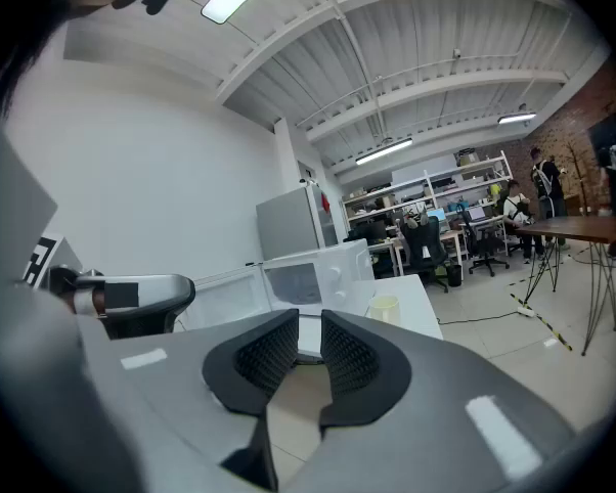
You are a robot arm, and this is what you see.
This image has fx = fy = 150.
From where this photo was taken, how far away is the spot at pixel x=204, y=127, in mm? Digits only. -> 945
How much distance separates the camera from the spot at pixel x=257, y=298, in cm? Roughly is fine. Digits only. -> 61
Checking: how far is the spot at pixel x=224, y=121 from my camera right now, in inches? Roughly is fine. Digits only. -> 44
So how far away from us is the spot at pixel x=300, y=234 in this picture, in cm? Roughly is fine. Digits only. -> 105
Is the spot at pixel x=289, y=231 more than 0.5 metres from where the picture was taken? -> yes
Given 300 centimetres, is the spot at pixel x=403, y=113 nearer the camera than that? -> yes
